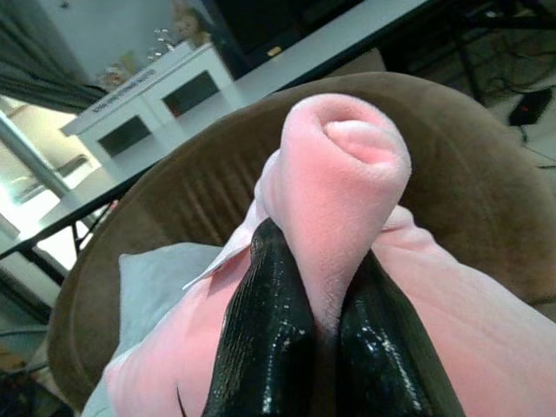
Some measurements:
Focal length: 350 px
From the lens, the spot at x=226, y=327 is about 2.4 in away.
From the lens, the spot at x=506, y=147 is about 17.2 in away.
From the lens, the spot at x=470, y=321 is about 3.9 in away.
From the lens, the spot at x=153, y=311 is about 21.6 in away.
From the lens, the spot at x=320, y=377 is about 2.5 in away.
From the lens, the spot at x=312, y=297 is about 2.5 in away.
